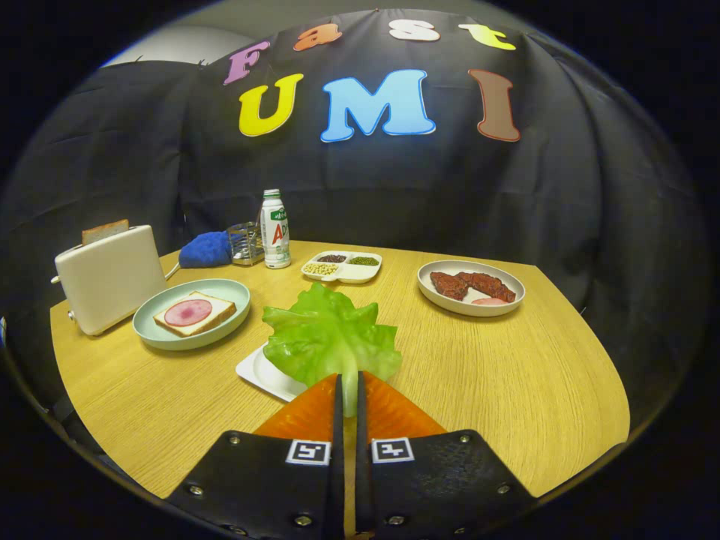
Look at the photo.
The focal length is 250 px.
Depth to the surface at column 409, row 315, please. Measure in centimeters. 35.9 cm, roughly.
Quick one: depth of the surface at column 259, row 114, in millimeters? Looks like 701 mm.
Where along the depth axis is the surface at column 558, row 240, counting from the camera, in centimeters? Depth: 55.0 cm.
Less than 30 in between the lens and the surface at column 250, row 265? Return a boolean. True
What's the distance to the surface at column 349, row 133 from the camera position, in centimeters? 63.6 cm or so.
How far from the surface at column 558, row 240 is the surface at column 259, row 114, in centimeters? They're about 114.4 cm apart.
